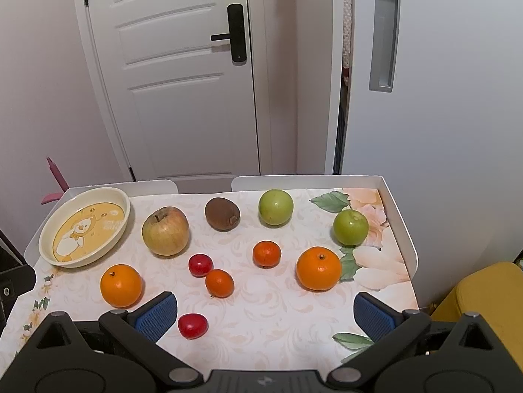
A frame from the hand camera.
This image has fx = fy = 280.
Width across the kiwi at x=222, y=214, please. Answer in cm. 5.6 cm
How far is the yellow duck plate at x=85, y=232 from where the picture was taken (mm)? 442 mm
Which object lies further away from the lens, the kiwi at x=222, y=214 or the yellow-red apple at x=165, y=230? the kiwi
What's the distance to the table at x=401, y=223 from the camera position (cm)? 38.0 cm
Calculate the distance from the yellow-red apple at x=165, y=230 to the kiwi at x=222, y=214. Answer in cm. 9.4 cm
